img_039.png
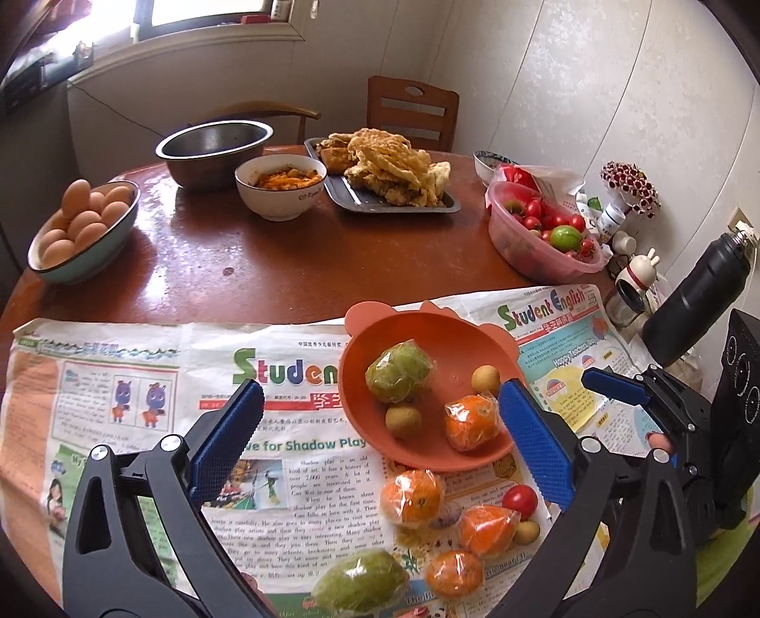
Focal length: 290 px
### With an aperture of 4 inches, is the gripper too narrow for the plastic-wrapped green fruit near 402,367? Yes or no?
no

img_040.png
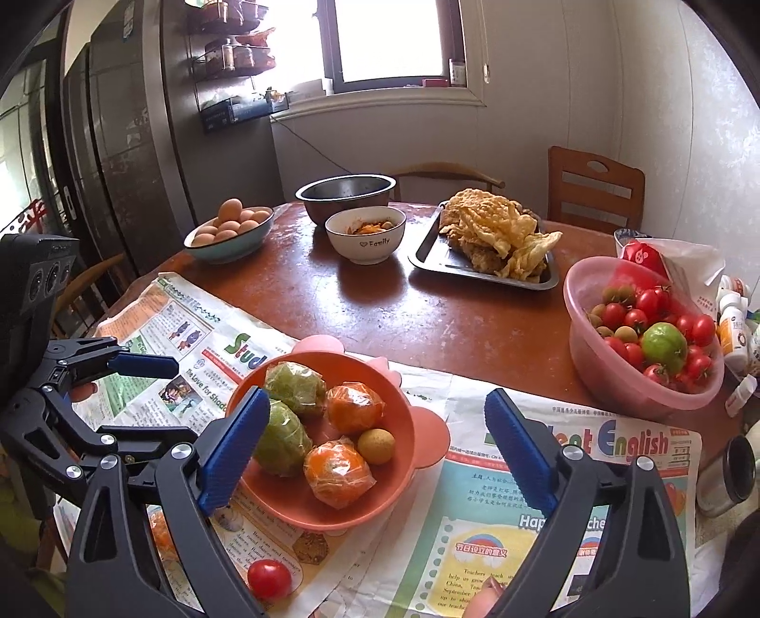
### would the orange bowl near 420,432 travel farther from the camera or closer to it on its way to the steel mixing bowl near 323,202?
farther

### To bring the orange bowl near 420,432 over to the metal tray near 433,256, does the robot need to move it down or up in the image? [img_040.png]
up

